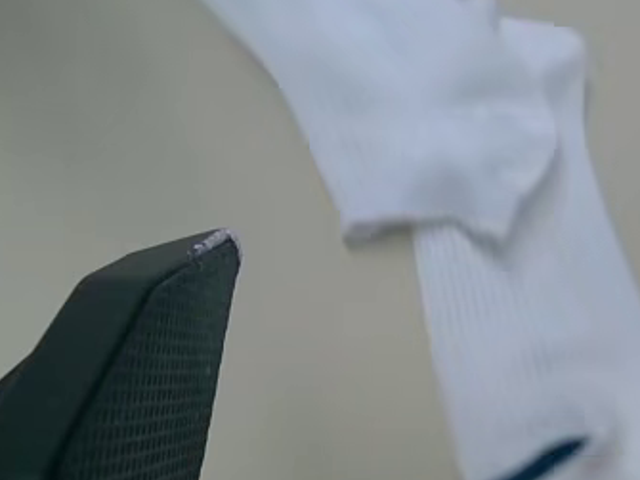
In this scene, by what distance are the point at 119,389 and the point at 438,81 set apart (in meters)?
0.241

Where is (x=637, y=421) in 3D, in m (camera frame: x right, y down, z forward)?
(0.106, 0.061, 0.242)

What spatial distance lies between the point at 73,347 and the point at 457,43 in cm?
25.9

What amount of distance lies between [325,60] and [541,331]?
0.427ft

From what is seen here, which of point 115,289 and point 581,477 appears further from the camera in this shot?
point 581,477

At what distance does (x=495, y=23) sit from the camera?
1.009ft

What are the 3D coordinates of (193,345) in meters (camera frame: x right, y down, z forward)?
(-0.014, 0.012, 0.089)

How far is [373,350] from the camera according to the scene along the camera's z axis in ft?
0.788

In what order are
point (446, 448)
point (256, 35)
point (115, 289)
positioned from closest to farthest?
1. point (115, 289)
2. point (446, 448)
3. point (256, 35)

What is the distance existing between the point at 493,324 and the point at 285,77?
0.119 m

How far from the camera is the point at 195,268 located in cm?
8.9

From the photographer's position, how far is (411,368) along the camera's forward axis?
24.0 centimetres

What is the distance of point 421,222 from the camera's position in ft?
0.860

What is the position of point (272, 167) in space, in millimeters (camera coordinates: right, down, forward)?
(-16, -25, 263)

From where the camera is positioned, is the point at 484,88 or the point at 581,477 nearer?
the point at 581,477

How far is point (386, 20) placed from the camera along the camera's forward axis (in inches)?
11.84

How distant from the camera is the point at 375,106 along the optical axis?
281mm

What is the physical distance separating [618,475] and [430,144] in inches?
5.15

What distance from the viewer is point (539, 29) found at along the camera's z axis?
1.013ft

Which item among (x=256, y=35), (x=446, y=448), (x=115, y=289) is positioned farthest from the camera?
(x=256, y=35)

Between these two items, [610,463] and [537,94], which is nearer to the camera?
[610,463]

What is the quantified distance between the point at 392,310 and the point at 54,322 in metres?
0.180

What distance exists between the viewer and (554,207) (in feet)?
0.892
